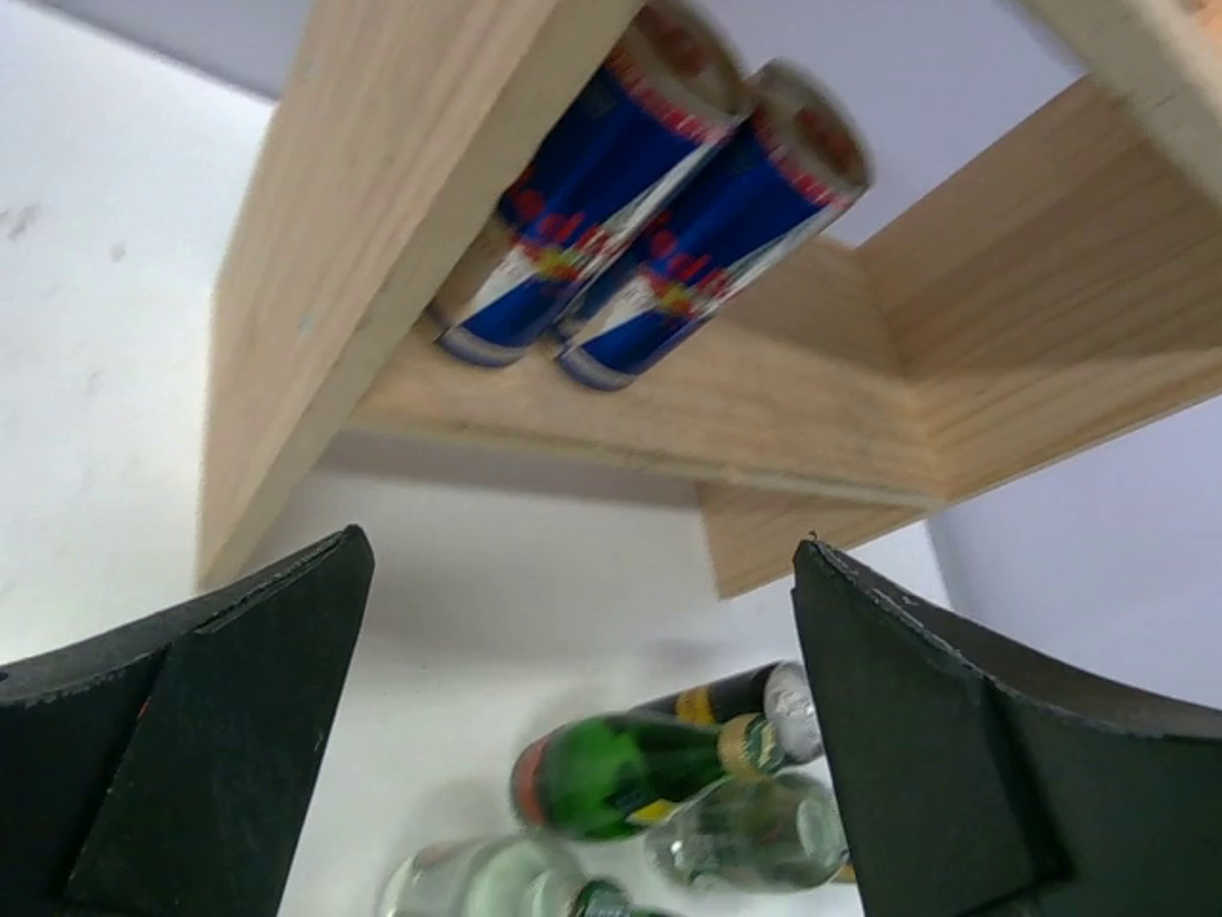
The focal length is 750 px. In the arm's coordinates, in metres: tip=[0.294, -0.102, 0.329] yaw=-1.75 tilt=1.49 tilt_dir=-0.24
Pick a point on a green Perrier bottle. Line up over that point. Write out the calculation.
Green Perrier bottle: at (604, 778)
Going straight down, the gripper lands at: (223, 785)
Offset right in the picture ≈ 0.160 m
Offset up in the picture ≈ 0.009 m
Picture right, in the arm's axes = (cos(yaw), sin(yaw)) = (cos(-1.75), sin(-1.75)) = (-0.178, -0.984)
Picture up, in the arm's axes = (-sin(yaw), cos(yaw)) = (0.984, -0.178)
Move = offset right × picture right + offset up × picture up = 0.160 × (-0.178, -0.984) + 0.009 × (0.984, -0.178) = (-0.020, -0.159) m
New position = tip + move = (0.294, -0.102) + (-0.020, -0.159) = (0.274, -0.261) m
Length of the move = √((-0.020)² + (-0.159)²) = 0.160 m
Lined up already (within 0.02 m)? 0.160 ≥ 0.02, so no
